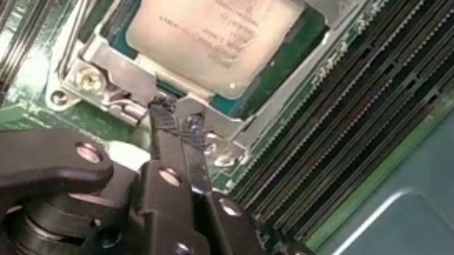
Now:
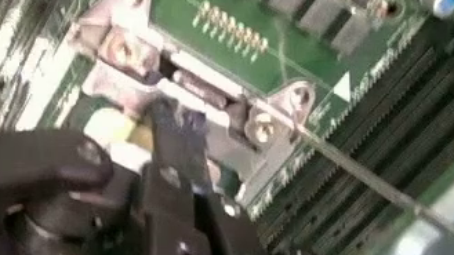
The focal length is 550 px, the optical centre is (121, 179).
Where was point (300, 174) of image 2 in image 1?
[378, 17]
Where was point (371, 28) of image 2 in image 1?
out of view
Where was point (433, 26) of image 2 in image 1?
out of view
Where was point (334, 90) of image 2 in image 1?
out of view
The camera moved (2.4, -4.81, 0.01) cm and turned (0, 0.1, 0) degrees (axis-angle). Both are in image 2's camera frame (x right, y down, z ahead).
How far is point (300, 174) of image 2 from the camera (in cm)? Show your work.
In image 1: (378, 17)
Lens distortion: small
With the camera's turn undone = (378, 17) rotated by (0, -0.1, 0) degrees = (377, 17)
Shift in y = 17 - 174 = -157 px
Pixels from centre = 17 - 179 = -162 px
Depth = (focal length · move down - pixels from centre · move ahead) / shift = (550 · (-4.81) - (-162) · 0.01) / (-157) = (-2645.5 - (-1.62)) / (-157) = -2643.88 / (-157) = 16.8 cm
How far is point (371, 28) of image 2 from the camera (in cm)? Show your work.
In image 1: out of view, so can't triangulate
Estimated depth ≈ 14.6 cm
